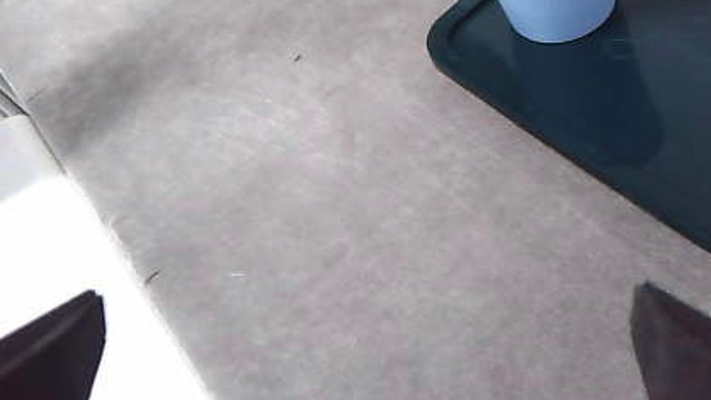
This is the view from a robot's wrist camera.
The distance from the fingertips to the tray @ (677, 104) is 0.268 m.
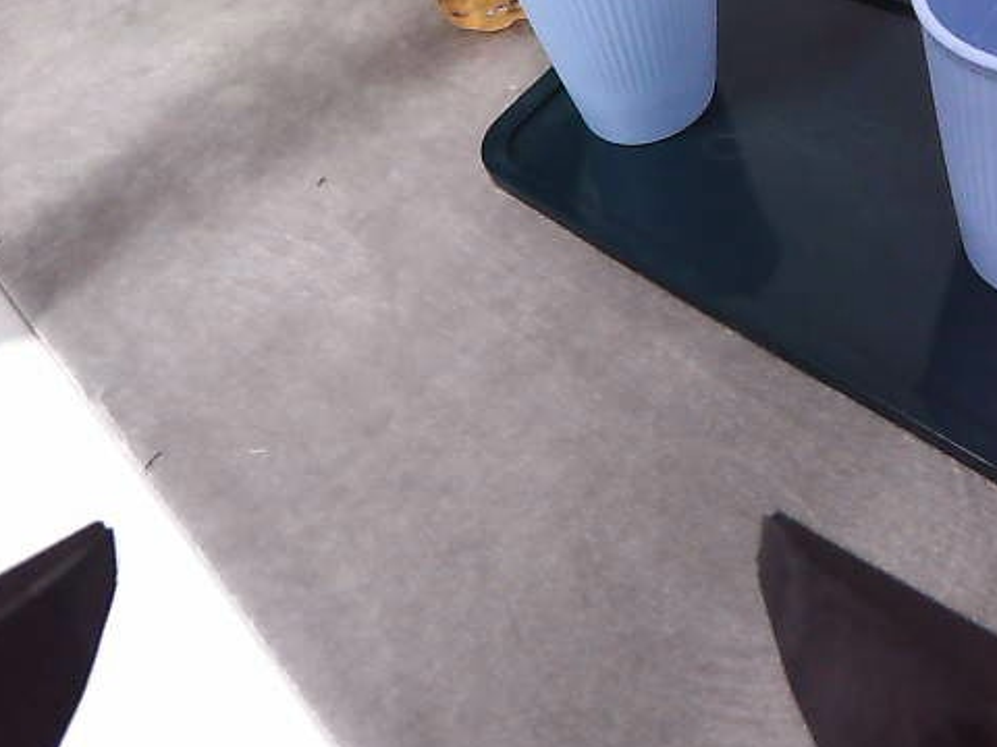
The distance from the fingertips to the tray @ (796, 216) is 0.261 m.
